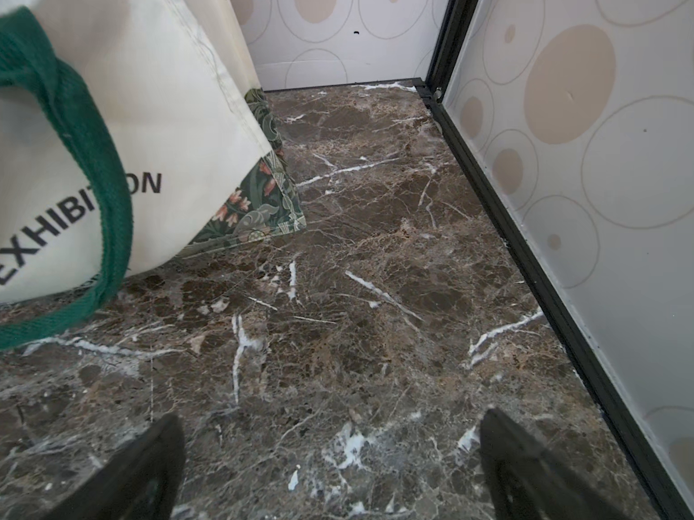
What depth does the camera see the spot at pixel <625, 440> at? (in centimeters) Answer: 28
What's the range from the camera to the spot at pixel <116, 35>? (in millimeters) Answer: 136
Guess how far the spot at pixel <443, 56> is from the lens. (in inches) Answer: 19
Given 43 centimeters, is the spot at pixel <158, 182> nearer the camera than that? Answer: yes
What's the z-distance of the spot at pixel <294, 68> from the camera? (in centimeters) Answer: 46
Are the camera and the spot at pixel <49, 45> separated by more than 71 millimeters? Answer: yes
